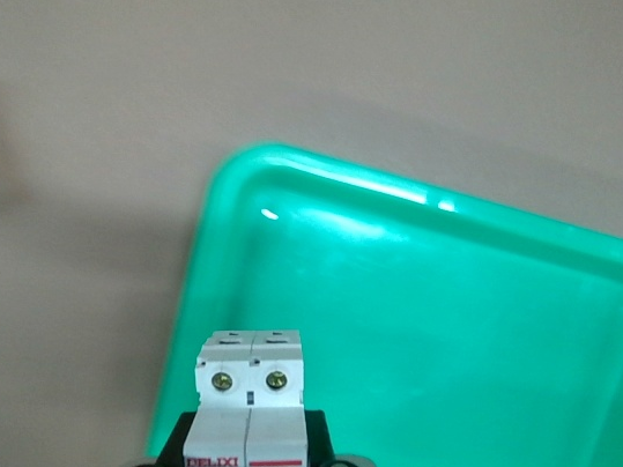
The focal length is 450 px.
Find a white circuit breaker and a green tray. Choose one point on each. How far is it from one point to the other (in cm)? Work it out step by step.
White circuit breaker: at (246, 443), depth: about 13.0 cm
Green tray: at (475, 328), depth: about 30.3 cm
Gap in the image plane: about 14.2 cm
Depth gap = 30.3 - 13.0 = 17.3 cm
Total distance = sqrt(gap in the image plane^2 + depth gap^2) = sqrt(14.2^2 + 17.3^2) = 22.4 cm
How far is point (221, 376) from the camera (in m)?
0.15
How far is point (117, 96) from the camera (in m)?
0.27
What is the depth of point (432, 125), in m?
0.28
